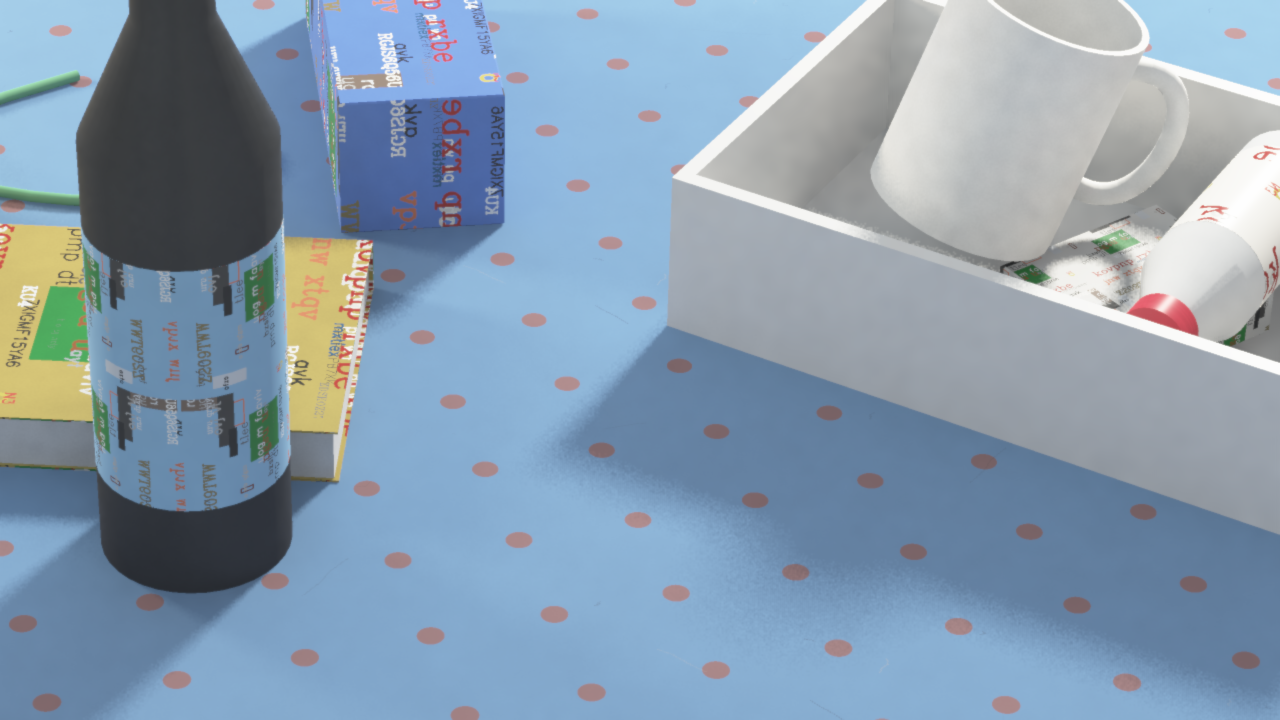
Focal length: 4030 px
camera range to the spot at (447, 86) ... 1.8 m.
distance from camera to the mug near (1019, 121) ... 1.7 m.
the box near (410, 112) to the bottle near (1219, 250) straight line ... 0.4 m.
point-to-point distance the mug near (1019, 121)–the spot at (93, 376) ... 0.4 m.
the bottle near (1219, 250)-to-spot at (830, 31) depth gap ... 0.3 m.
the box near (410, 112) z distance from camera ... 1.8 m.
the spot at (896, 361) distance from the spot at (830, 31) ... 0.3 m.
